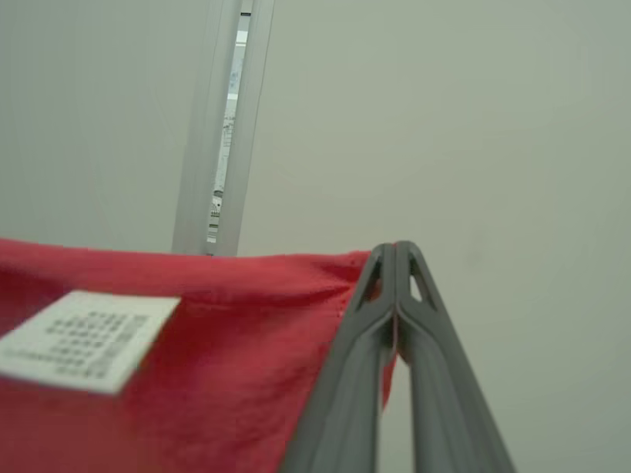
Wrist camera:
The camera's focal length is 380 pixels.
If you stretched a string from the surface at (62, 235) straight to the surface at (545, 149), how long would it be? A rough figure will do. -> 0.66 meters
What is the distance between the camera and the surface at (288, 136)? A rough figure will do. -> 0.52 meters
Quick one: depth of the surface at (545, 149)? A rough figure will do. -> 0.46 meters
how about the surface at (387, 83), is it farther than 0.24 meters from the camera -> Yes
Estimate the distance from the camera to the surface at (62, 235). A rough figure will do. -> 0.56 meters
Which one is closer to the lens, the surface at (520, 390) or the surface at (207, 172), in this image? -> The surface at (520, 390)
